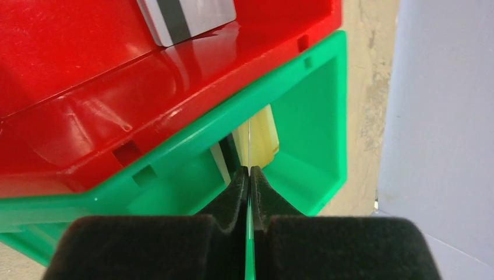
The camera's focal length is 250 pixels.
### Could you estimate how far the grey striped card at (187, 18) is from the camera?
13.9 cm

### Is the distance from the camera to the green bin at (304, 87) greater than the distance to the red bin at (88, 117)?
yes

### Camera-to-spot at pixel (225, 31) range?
14.4 cm

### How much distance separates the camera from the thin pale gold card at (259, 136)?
20.9 cm

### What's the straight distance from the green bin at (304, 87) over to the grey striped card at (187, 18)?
8.1 cm

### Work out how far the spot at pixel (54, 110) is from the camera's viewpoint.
10.6 cm

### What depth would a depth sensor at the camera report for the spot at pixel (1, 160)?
7.9 cm

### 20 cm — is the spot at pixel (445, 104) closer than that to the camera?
no

